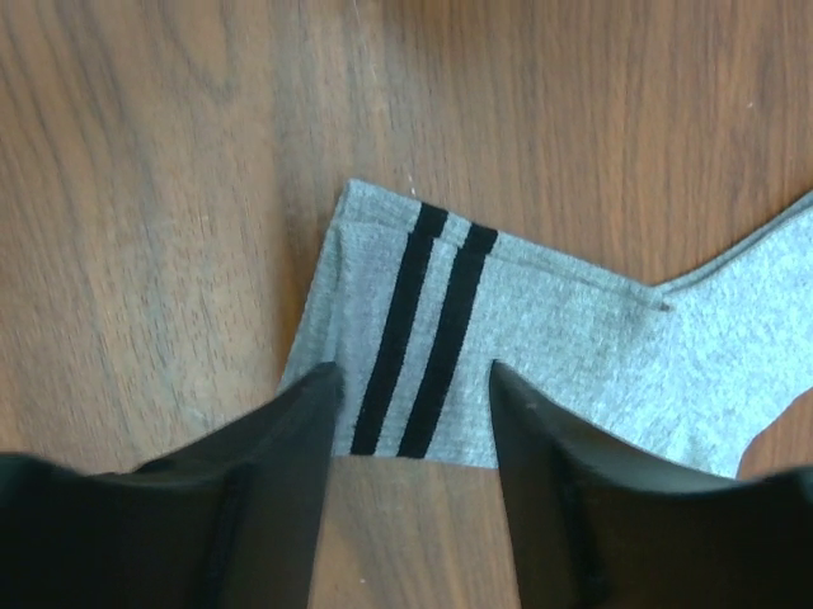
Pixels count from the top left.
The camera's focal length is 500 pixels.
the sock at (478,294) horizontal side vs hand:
right
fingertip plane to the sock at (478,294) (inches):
1.3
